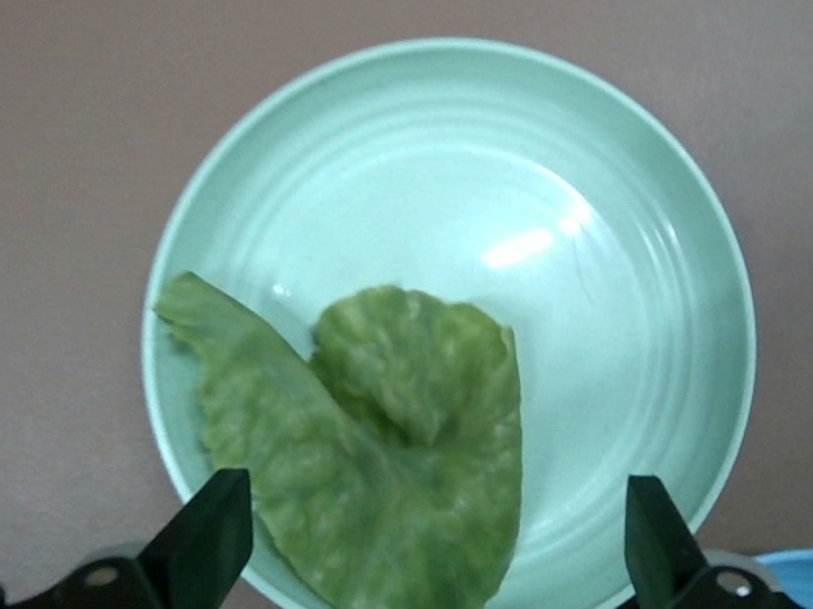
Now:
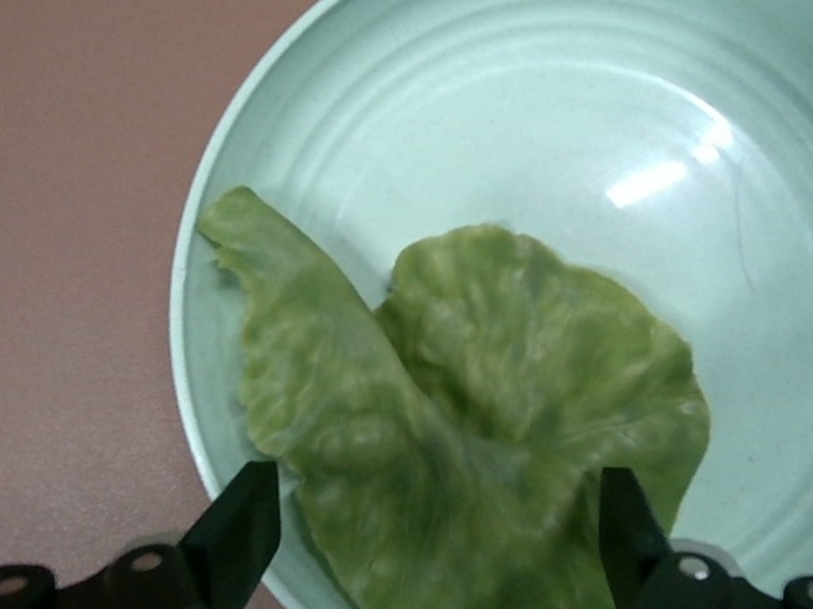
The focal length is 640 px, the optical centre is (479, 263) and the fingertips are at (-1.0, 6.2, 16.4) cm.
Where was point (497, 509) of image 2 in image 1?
[419, 500]
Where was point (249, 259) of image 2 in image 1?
[199, 330]
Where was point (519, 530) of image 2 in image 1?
[437, 513]
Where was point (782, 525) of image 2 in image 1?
[616, 497]
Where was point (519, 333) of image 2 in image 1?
[420, 363]
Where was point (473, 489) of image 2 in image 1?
[398, 488]
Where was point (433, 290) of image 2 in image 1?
[350, 338]
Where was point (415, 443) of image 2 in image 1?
[350, 459]
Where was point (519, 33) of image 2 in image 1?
[398, 129]
